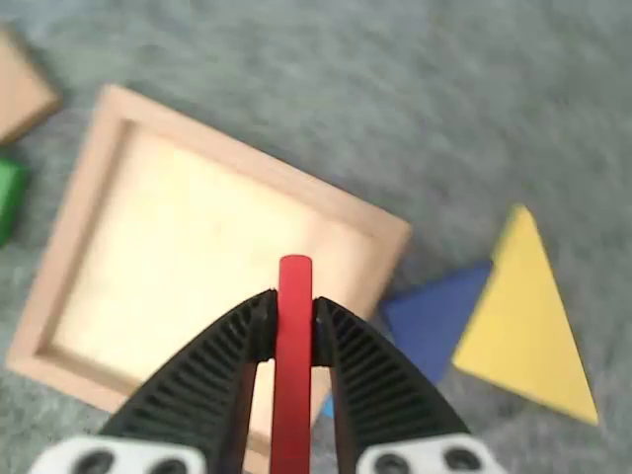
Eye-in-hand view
Prompt: The yellow triangle near (523, 307) — depth? Use mm.
Response: 187 mm

Prompt: How far back from the lens is pixel (474, 191)? Use mm.
Response: 184 mm

Prompt: Say the depth of the blue triangle near (434, 316). Use mm.
Response: 188 mm

Prompt: What is the depth value of the square wooden tray near (258, 163)? Use mm.
Response: 174 mm

Prompt: Range to pixel (267, 213)? Use mm.
Response: 185 mm

